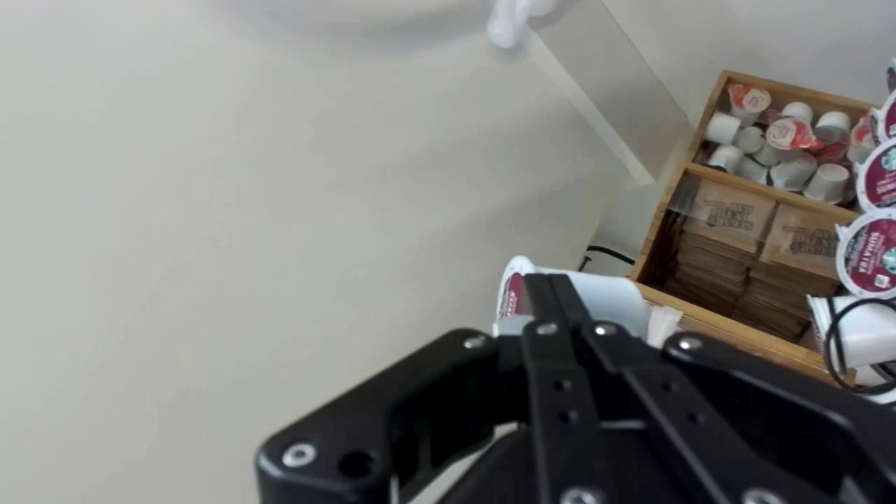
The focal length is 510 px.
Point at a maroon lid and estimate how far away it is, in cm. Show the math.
Position in the image: (871, 253)
Opposite edges: (865, 213), (865, 297)
Span in pixels = 297 − 213 = 84 px
Physical span ≈ 5.1 cm
Depth = focal length × physical span / span in pixels = 510 × 5.1 / 84 = 31.0 cm
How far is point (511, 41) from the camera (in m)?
0.476
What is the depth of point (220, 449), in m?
0.356
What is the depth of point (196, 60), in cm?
35.4
